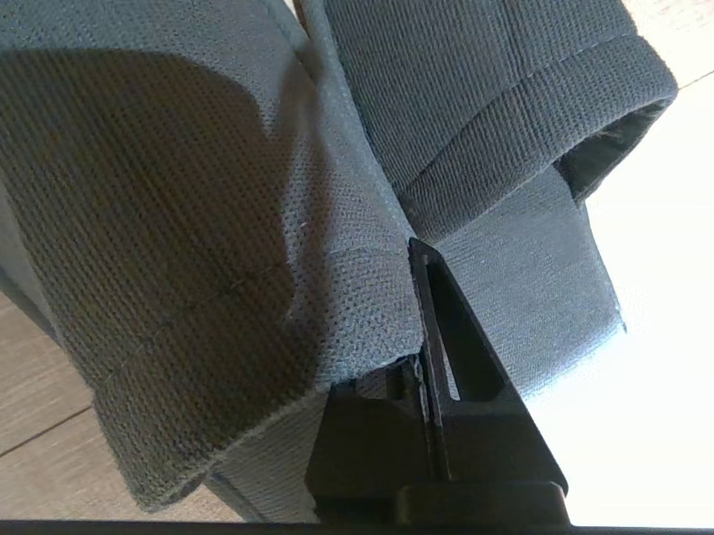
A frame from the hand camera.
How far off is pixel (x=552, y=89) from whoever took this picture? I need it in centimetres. 13.6 centimetres
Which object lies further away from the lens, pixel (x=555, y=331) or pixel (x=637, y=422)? Pixel (x=637, y=422)
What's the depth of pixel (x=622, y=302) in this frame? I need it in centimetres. 24.5 centimetres
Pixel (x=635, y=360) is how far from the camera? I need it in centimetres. 24.8 centimetres
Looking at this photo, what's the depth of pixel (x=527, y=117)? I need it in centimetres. 13.7 centimetres
